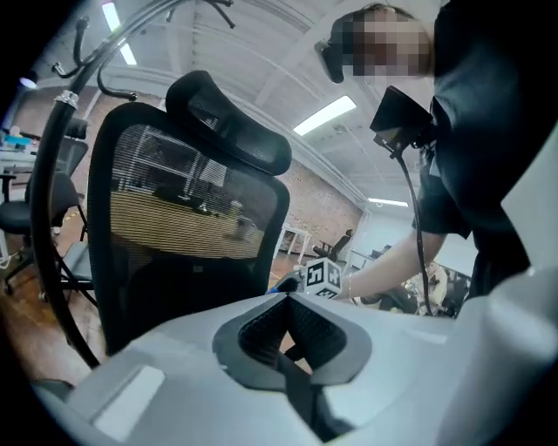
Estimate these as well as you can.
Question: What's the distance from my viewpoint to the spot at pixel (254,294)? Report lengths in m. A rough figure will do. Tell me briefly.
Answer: Roughly 0.41 metres.

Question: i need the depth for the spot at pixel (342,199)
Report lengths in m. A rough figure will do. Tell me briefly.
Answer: Estimated at 4.08 metres.

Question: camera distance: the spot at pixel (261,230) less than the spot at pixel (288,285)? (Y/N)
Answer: N

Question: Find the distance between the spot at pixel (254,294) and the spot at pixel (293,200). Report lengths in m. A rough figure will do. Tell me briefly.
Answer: About 3.07 metres.

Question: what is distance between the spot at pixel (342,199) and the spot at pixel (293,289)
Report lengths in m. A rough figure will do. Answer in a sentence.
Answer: I'd say 4.34 metres.

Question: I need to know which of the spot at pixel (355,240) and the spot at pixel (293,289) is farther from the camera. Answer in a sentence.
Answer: The spot at pixel (355,240) sits farther back.

